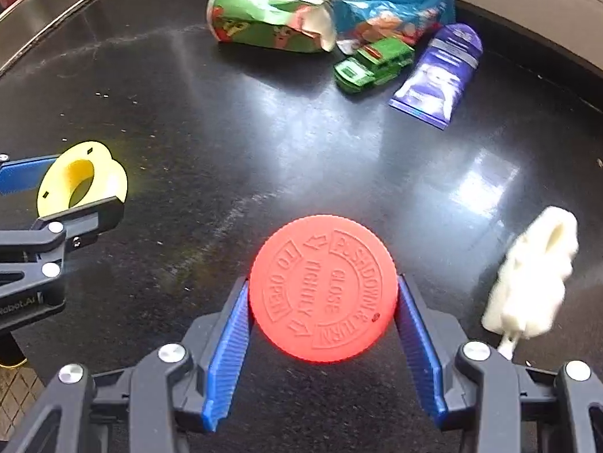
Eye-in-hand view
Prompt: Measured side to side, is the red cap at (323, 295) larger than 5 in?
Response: Nope

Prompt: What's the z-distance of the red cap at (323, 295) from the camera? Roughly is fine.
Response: Approx. 0.11 m

